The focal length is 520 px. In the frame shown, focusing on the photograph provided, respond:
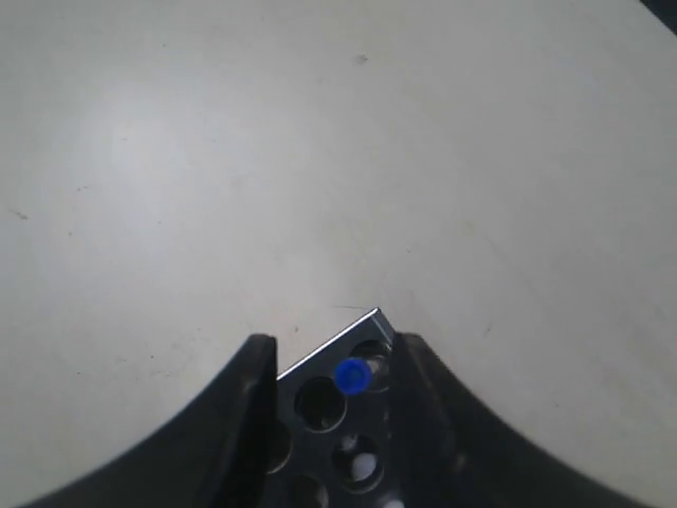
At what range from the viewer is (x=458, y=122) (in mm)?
345

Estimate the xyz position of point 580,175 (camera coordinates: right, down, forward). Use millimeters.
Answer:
(153, -36, 330)

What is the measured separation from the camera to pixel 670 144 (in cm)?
33.5

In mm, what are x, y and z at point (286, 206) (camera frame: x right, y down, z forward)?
(-32, -16, 328)

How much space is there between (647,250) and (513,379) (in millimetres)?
114

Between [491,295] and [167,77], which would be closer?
[491,295]

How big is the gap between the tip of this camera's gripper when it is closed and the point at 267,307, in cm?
19.2

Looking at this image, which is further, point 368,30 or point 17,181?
point 368,30

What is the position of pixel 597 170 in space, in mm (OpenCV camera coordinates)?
(163, -38, 330)

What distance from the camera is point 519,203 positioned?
325 mm

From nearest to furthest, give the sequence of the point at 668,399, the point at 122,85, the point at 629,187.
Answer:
the point at 668,399 → the point at 629,187 → the point at 122,85

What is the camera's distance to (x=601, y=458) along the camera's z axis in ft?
0.909

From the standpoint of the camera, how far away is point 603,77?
35.2 centimetres

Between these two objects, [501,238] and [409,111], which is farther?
[409,111]

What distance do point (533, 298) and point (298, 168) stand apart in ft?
0.537

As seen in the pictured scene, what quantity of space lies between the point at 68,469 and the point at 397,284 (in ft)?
0.673

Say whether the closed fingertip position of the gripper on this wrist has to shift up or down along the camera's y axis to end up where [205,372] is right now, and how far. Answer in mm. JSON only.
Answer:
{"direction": "down", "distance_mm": 47}

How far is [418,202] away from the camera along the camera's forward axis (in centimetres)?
32.7

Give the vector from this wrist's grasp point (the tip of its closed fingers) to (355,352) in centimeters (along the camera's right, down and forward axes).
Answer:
(0.8, 1.7, 9.0)

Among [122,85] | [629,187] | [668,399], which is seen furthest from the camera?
[122,85]

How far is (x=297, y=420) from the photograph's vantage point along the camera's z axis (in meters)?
0.202

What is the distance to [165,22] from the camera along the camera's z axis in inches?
14.86

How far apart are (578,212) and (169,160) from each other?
0.852ft

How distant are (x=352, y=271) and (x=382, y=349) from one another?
0.107m

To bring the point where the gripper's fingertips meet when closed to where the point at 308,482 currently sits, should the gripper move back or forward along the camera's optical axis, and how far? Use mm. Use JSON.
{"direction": "forward", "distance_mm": 79}

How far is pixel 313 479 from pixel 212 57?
11.20 inches

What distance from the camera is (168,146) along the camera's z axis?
34.4 cm
